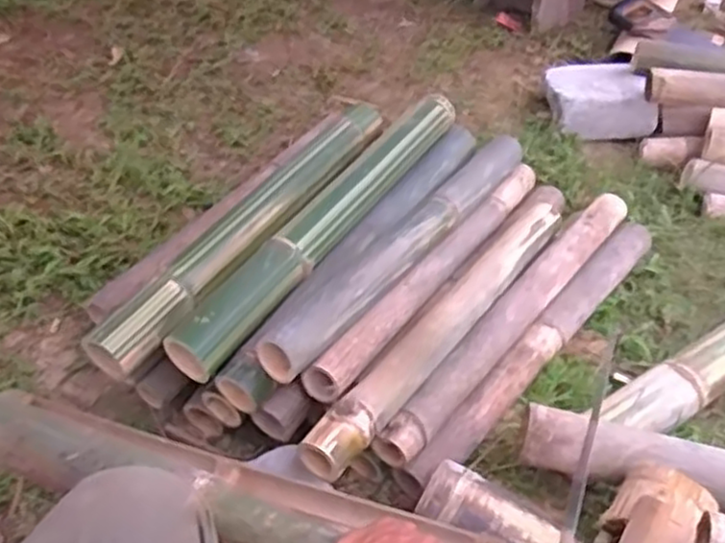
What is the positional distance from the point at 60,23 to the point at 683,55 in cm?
133.4

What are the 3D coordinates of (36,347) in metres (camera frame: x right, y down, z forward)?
(-0.453, 0.106, 1.018)

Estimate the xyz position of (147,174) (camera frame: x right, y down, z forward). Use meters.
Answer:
(-0.362, -0.164, 1.230)

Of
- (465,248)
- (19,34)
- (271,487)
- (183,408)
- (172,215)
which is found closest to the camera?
(271,487)

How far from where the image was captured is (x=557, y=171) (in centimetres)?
138.1

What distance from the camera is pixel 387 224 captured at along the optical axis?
102.4 cm

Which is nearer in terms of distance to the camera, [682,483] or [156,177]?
[682,483]

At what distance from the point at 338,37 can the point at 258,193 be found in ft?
2.762

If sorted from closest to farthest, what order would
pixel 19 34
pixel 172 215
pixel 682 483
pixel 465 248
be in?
pixel 682 483, pixel 465 248, pixel 172 215, pixel 19 34

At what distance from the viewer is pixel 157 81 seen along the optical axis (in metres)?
1.503

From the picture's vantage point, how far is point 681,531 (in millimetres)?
673

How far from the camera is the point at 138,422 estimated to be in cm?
98.2

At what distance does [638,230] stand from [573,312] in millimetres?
227

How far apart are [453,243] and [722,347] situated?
397 millimetres

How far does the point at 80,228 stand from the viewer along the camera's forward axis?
3.761 feet

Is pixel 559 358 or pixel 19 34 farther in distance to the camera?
pixel 19 34

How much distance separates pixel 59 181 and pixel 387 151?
57.6 centimetres

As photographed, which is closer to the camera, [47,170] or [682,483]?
[682,483]

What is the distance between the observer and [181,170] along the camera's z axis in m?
1.272

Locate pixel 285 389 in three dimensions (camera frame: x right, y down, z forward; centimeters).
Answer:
(-9.0, 13.9, 85.8)

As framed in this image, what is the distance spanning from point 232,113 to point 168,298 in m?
0.667

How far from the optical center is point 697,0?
207.9 cm

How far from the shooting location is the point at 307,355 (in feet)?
2.661
